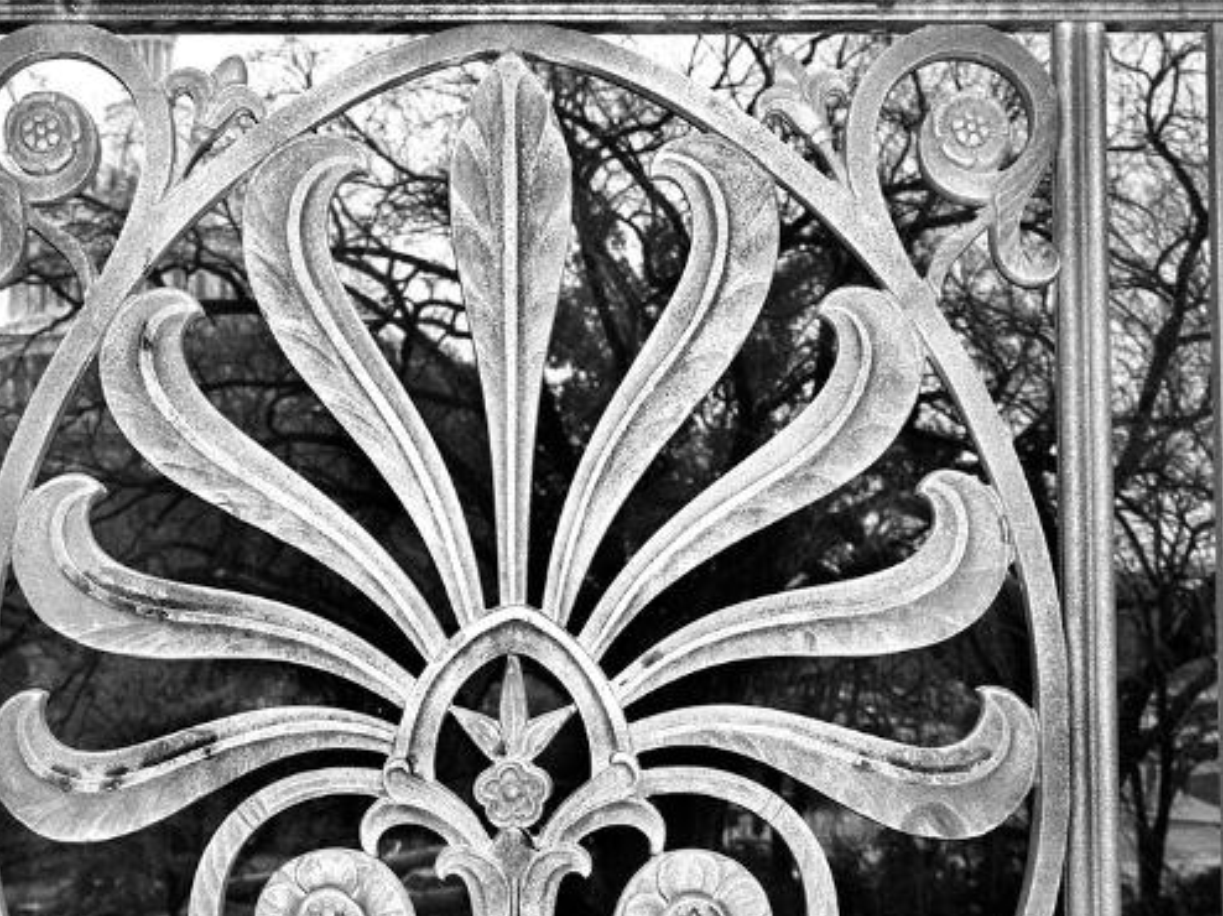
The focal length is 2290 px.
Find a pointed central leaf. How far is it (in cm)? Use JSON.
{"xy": [511, 278], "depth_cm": 151.8}
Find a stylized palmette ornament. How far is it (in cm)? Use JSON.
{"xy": [516, 632], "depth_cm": 150.9}
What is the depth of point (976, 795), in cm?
149.0
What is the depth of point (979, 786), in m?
1.490
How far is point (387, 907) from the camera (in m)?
1.482
